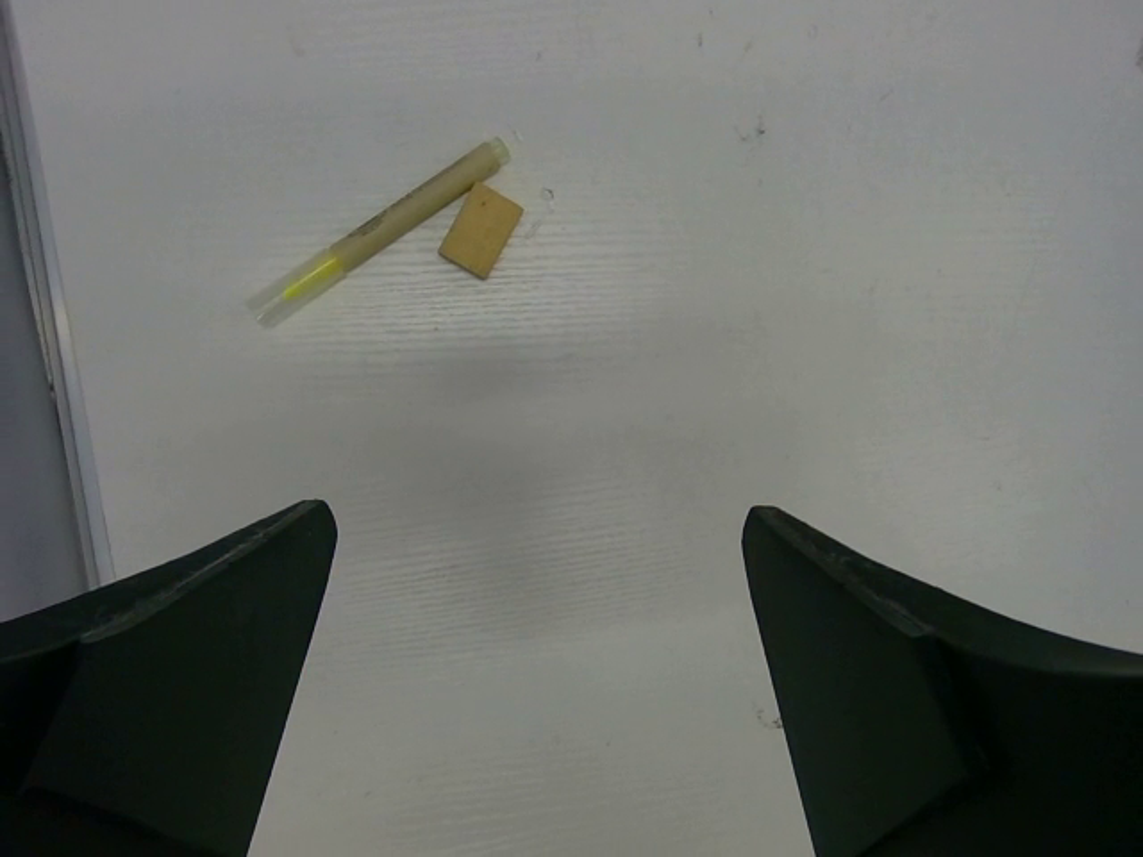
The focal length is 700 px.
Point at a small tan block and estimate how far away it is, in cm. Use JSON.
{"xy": [486, 222], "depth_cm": 27.8}
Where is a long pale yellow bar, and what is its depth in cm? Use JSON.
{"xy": [327, 268], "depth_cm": 27.5}
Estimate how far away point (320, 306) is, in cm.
28.4
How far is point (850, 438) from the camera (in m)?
0.324
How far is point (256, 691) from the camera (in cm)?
11.4
